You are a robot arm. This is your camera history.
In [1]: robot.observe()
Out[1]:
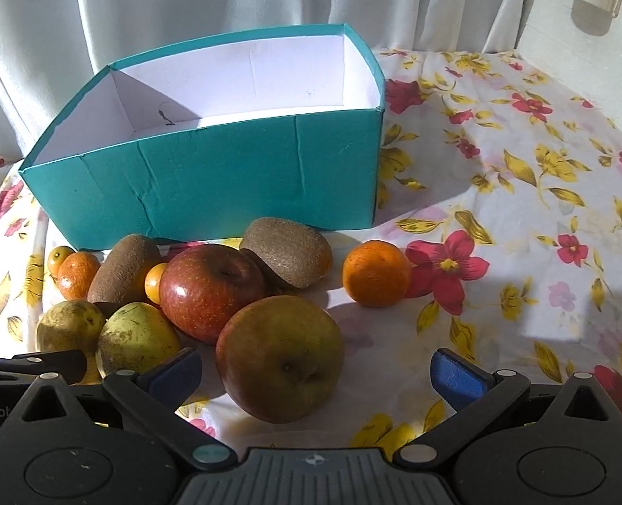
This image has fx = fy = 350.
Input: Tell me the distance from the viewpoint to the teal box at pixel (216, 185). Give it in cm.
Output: ~22.9cm
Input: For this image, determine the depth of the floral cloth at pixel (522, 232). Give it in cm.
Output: ~26.6cm
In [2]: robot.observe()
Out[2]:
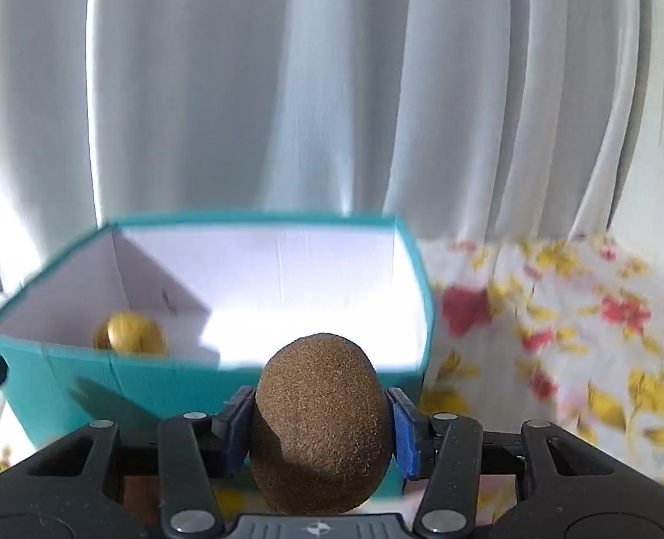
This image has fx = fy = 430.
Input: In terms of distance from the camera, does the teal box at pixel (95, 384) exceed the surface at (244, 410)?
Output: yes
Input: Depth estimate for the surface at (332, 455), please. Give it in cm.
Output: ~10.2cm
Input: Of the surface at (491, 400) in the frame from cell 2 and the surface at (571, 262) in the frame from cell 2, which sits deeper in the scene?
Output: the surface at (571, 262) in the frame from cell 2
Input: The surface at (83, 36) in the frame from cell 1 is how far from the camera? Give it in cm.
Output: ~32.1cm
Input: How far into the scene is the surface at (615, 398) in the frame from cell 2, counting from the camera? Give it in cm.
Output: ~28.6cm
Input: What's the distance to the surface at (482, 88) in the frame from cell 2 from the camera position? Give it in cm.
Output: ~43.6cm
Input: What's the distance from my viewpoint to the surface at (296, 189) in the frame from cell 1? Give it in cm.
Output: ~23.7cm
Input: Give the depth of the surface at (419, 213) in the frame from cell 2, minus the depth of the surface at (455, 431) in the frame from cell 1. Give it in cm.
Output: 45.8cm
